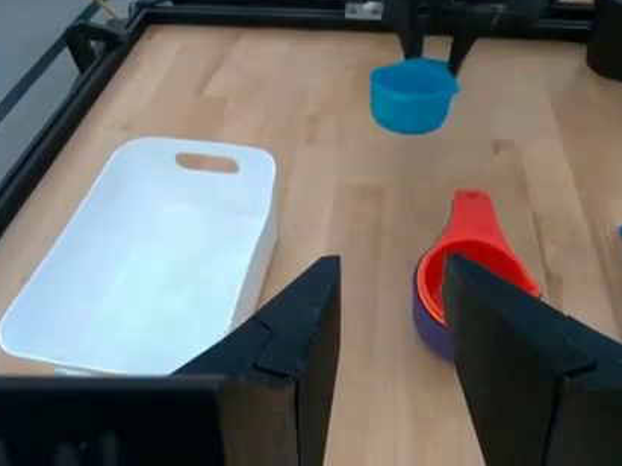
What's the actual width across the blue cup at (413,85)? [mm] Just the number.
Answer:
70
Compute the depth of the blue cup at (413,85) in camera coordinates. [mm] Just the number.
Answer:
432
